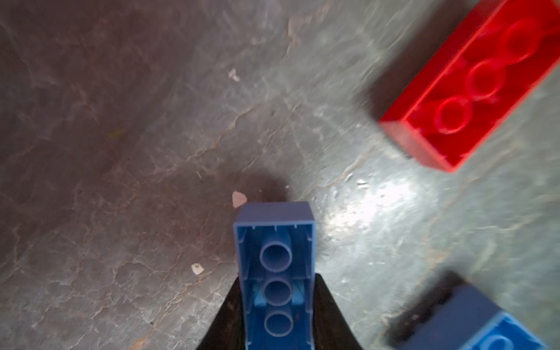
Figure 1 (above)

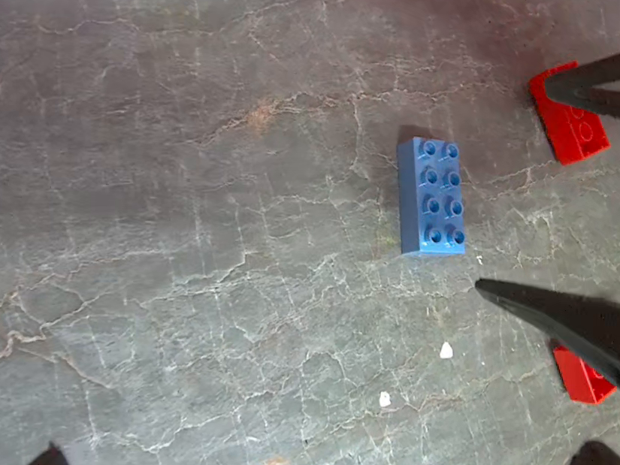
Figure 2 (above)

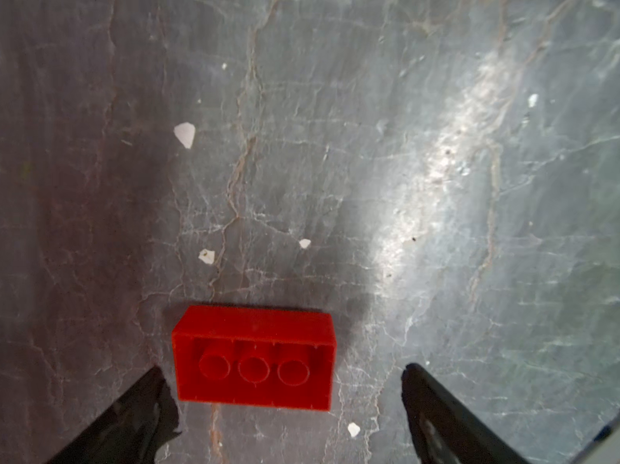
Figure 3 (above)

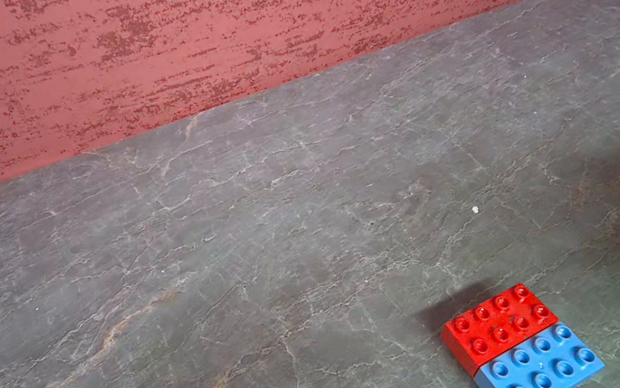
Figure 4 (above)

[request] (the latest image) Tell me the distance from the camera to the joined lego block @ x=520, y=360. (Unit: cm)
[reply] 26.1 cm
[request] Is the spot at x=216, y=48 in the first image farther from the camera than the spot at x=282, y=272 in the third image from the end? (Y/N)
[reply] N
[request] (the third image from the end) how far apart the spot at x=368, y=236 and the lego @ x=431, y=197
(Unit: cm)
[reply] 4.2 cm
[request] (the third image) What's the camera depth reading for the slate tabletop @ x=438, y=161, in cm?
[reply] 10.6 cm
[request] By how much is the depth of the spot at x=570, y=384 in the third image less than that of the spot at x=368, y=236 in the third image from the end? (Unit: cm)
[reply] 15.5 cm
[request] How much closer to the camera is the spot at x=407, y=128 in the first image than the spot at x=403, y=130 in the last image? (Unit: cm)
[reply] 39.0 cm
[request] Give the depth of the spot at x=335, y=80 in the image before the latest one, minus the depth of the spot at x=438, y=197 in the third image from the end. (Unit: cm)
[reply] -19.7 cm
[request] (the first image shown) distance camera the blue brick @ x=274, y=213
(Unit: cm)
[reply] 8.2 cm
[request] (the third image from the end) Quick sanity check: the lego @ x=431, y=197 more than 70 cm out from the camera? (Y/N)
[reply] N
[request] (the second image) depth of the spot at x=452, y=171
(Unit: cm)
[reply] 29.7 cm
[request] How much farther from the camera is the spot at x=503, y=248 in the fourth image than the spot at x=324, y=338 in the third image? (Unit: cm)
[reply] 25.9 cm
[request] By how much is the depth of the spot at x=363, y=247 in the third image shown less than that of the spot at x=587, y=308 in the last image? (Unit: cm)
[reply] 20.8 cm
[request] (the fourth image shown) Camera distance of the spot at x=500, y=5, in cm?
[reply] 61.6 cm
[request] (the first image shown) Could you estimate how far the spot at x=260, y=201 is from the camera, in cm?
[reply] 10.9 cm
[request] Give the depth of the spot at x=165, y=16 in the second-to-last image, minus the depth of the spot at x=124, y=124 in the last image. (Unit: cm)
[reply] -43.3 cm
